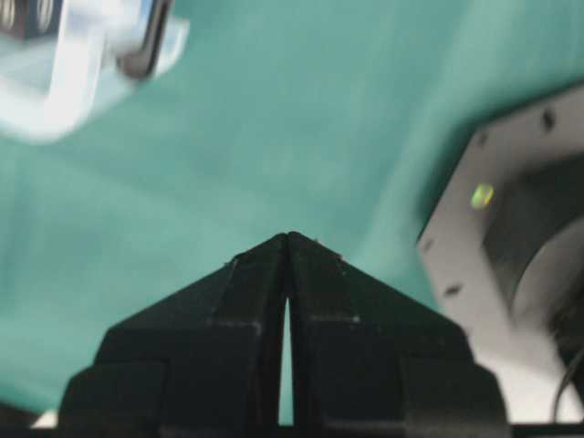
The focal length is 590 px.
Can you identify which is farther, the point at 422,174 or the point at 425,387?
the point at 422,174

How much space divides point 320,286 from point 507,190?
308mm

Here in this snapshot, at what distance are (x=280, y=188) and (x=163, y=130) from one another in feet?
0.30

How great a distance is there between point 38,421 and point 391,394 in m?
0.54

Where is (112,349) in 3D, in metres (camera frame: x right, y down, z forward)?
(-0.025, 0.017, 0.083)

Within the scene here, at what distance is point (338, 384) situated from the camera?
0.264 ft

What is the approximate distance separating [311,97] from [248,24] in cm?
6.1

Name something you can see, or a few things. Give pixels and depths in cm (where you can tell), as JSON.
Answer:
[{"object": "clear case", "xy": [83, 63]}, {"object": "grey mounting plate", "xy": [475, 247], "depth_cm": 40.1}]

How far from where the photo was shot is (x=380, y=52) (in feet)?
1.23

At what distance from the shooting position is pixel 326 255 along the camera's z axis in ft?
0.43

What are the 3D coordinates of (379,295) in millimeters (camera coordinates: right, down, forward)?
(16, 12, 105)

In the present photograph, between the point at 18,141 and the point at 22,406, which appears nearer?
the point at 18,141

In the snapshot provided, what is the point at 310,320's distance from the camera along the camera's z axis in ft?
0.32

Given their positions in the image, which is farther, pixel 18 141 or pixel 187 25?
pixel 18 141

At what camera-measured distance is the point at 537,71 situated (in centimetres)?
36.4

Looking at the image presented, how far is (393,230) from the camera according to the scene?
0.42m

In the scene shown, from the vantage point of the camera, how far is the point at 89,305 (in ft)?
1.60

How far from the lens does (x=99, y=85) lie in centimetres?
27.0
